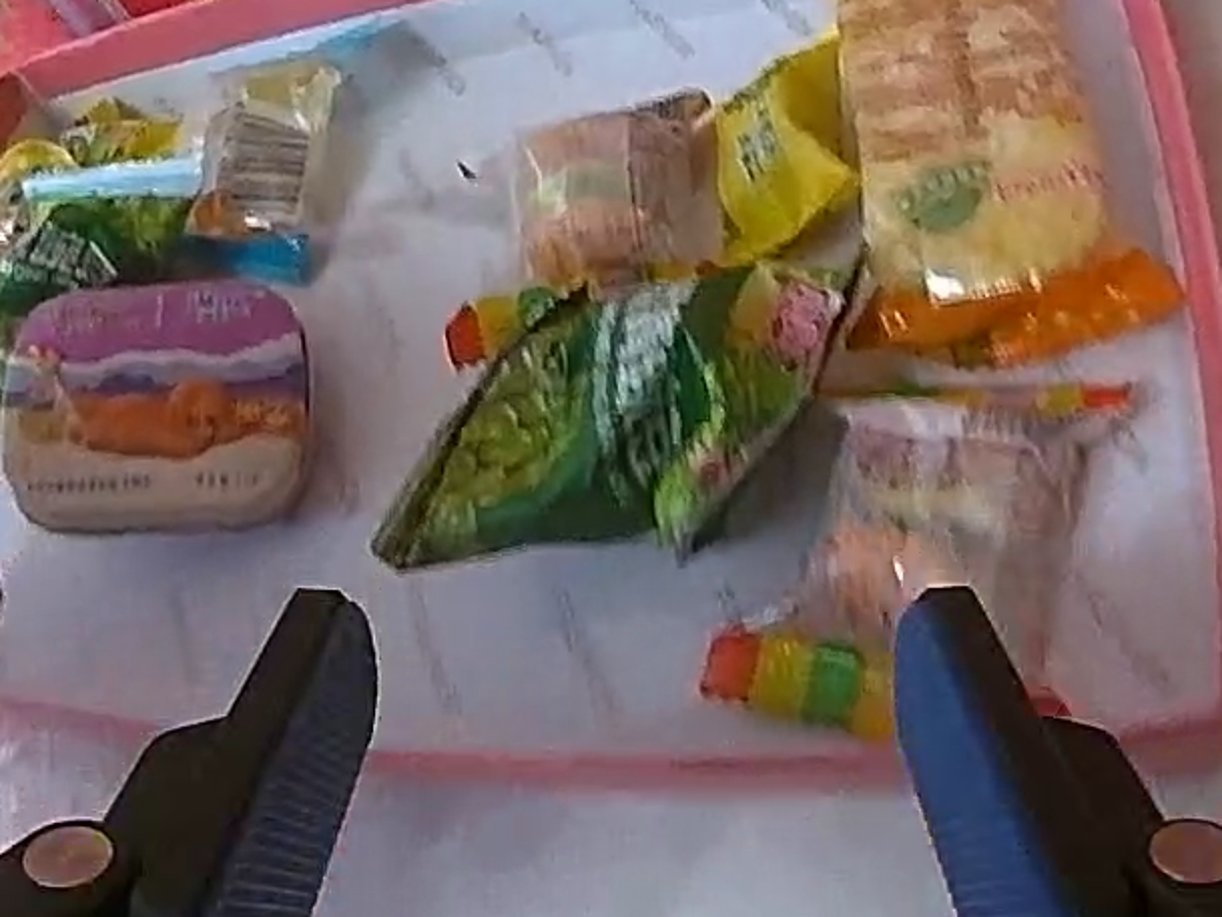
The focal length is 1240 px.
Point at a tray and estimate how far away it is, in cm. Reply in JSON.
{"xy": [554, 657], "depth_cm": 18.7}
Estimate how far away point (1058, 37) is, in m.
0.201
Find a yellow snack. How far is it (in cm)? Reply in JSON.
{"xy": [789, 177], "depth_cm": 20.6}
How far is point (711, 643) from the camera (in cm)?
17.0
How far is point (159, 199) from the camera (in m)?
0.244
